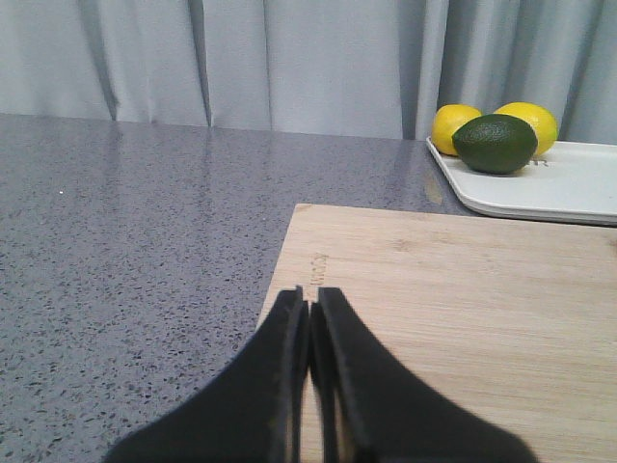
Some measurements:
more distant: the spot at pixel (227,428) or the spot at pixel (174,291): The spot at pixel (174,291).
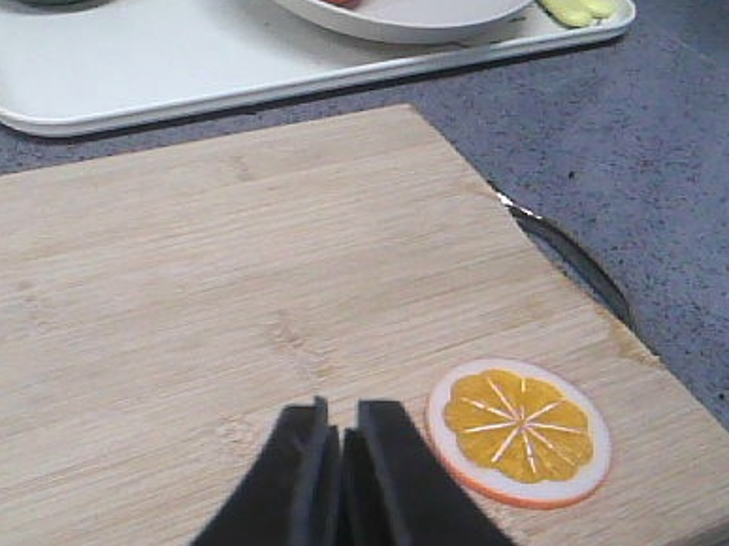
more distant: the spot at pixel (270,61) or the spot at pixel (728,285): The spot at pixel (270,61).
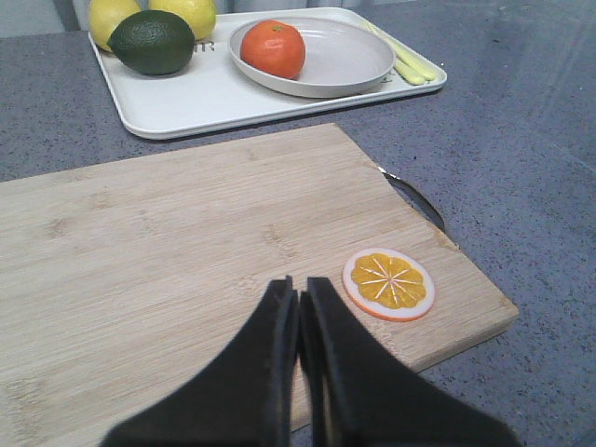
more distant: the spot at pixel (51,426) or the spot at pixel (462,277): The spot at pixel (462,277).
